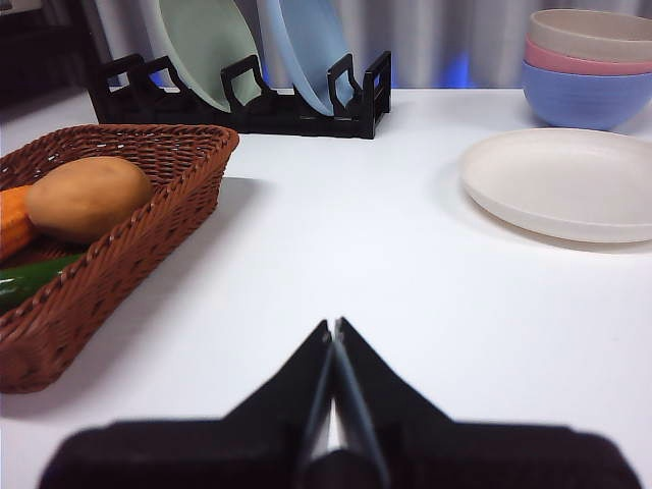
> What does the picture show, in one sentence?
A robot gripper facing a white table with a basket of produce-like items, a dish rack with plates, a loose plate and stacked bowls.
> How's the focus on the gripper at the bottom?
A bit blurry, especially near the bottom edge.
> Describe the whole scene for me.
A white tabletop has a brown woven basket on the left holding a tan potato-like item, something orange and something dark green. At the back is a black rack holding a green and a blue plate upright, and on the right are a flat off-white plate and a stack of beige, pink and blue bowls. Dark gripper fingers come in from the bottom edge.
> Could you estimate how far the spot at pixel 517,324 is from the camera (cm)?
28.1 centimeters
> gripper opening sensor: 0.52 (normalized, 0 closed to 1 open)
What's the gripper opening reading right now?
The gripper opening reads 0.52 on the normalized scale.
